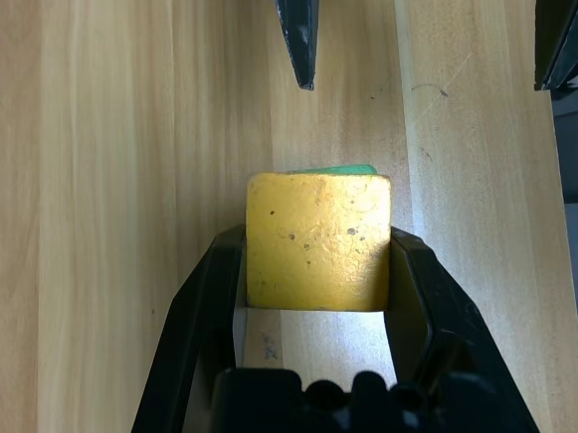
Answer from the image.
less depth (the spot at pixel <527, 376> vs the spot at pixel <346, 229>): spot at pixel <346, 229>
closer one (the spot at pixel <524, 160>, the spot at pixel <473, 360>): spot at pixel <473, 360>
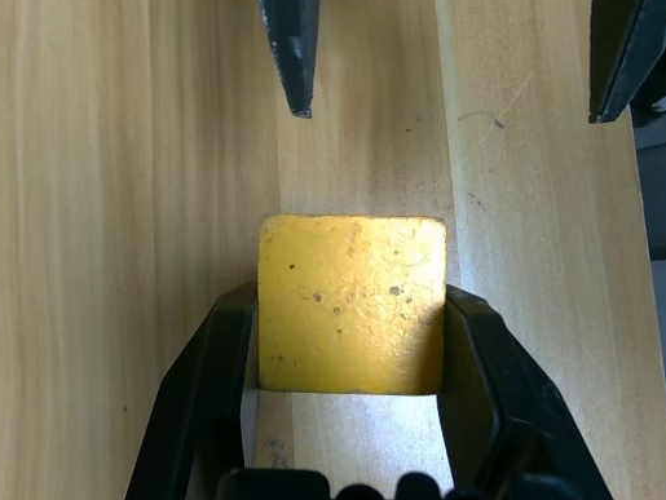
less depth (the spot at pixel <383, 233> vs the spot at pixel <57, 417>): spot at pixel <383, 233>
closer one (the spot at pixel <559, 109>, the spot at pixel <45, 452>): spot at pixel <45, 452>
